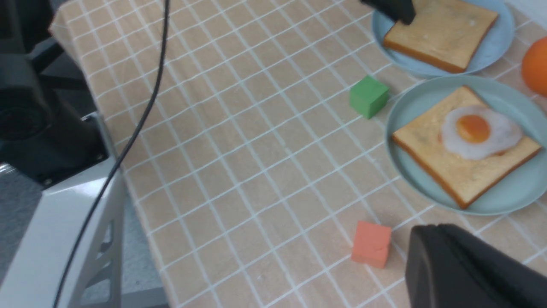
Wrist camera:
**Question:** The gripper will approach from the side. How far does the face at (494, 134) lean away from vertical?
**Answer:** Approx. 78°.

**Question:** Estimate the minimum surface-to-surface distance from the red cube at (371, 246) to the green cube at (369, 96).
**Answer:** Approx. 150 mm.

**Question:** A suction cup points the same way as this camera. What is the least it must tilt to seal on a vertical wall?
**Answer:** Approx. 60°.

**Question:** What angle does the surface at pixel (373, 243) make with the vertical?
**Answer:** Approx. 89°.

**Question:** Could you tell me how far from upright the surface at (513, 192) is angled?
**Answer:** Approx. 77°.

